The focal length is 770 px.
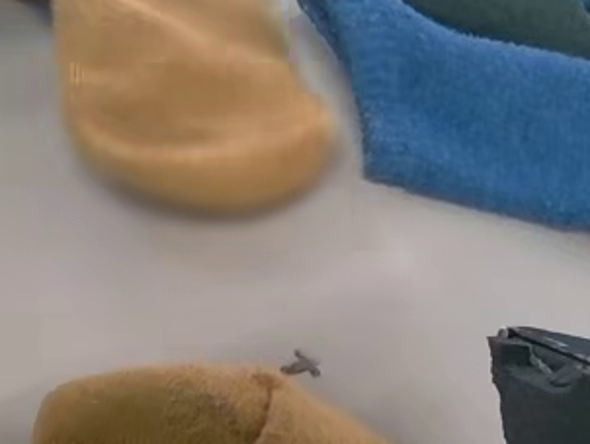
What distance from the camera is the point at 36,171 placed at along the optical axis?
0.603 feet

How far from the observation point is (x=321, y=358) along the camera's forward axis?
0.543 feet

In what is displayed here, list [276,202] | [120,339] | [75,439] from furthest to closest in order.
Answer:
[276,202]
[120,339]
[75,439]

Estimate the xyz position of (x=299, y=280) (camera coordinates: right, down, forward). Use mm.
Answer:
(1, 14, 181)

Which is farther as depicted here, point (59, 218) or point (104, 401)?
point (59, 218)

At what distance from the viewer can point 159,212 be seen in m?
0.185

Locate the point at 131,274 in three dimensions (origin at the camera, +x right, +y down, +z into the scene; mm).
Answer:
(-36, 12, 169)

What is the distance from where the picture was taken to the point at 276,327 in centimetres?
16.9

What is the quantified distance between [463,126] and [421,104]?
13 millimetres

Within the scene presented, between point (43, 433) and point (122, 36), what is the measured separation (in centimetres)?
11.7

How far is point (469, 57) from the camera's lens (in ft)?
0.748

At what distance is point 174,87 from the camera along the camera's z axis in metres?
0.201

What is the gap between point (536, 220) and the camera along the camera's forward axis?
0.217 meters

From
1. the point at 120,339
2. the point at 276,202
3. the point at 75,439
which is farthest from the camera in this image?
the point at 276,202

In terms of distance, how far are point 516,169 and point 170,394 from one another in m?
0.128

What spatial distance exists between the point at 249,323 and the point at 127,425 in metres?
0.049

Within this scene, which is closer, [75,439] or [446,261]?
[75,439]

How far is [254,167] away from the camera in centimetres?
19.6

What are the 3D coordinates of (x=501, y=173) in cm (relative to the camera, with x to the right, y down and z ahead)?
(5.3, -1.2, 21.7)

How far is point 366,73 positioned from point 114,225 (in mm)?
87

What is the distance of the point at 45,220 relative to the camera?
0.570 ft

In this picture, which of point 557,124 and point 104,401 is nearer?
point 104,401

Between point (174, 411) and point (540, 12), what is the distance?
0.649 feet
